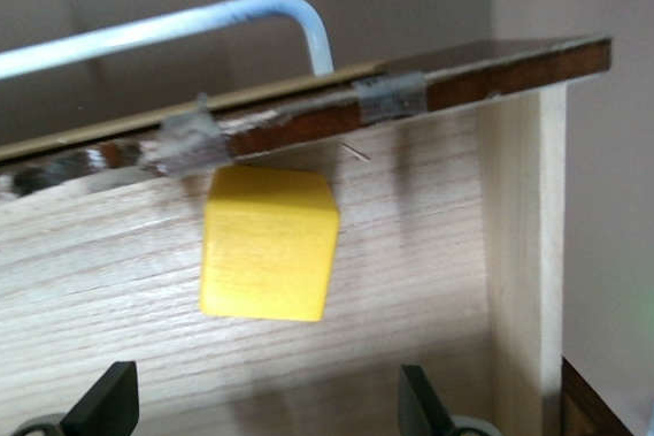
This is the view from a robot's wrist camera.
<question>Could you tell me the width of the small bright yellow cube, in centimetres?</question>
<answer>Approximately 4.9 centimeters</answer>
